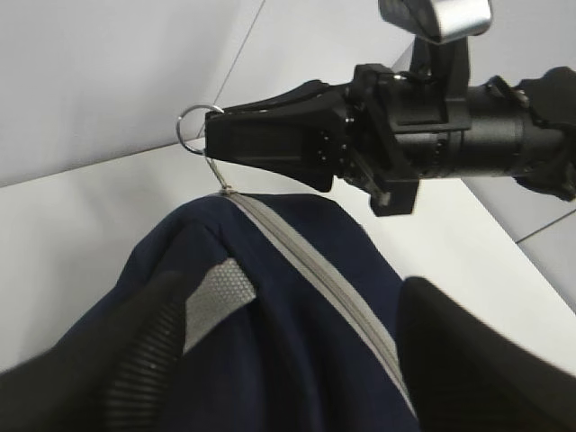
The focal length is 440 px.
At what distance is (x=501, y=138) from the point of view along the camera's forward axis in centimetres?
24.0

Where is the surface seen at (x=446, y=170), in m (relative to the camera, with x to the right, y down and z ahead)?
(0.088, -0.017, 0.246)

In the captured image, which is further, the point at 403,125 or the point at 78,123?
the point at 78,123

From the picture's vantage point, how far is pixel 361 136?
23.7 cm

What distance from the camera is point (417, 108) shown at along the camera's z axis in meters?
0.234

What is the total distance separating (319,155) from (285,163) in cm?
2.0

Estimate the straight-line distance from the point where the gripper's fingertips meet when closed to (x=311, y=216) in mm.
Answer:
117

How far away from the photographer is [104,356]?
0.246 feet

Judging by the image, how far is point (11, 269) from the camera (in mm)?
325

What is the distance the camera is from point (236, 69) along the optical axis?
46.5 centimetres

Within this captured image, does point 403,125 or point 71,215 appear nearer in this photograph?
point 403,125

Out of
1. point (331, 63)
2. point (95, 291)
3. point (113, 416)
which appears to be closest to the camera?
point (113, 416)

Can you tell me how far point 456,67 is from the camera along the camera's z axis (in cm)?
23.0

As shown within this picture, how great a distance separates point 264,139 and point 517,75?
0.504m

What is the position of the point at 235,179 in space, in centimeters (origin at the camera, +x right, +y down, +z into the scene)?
(-5.7, -2.3, 47.5)

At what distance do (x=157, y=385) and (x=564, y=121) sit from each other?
23.9 centimetres

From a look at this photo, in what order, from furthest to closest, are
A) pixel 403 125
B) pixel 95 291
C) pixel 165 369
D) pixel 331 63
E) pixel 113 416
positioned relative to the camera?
pixel 331 63 > pixel 95 291 > pixel 403 125 > pixel 165 369 > pixel 113 416

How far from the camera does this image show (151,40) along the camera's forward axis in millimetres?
362

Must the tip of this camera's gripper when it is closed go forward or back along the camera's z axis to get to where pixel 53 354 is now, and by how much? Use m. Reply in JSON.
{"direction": "back", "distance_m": 0.044}

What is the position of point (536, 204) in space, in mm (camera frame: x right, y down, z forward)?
(356, 5, 640)

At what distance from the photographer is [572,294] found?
0.628 metres

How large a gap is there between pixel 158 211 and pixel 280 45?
8.71 inches

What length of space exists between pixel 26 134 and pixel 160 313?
1.065 feet

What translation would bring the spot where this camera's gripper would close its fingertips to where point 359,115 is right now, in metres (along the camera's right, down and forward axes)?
(0.036, -0.078, 0.117)

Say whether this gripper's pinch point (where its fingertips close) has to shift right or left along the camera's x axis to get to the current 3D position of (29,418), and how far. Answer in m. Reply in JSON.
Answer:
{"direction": "left", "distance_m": 0.034}

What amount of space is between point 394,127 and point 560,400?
0.179 metres
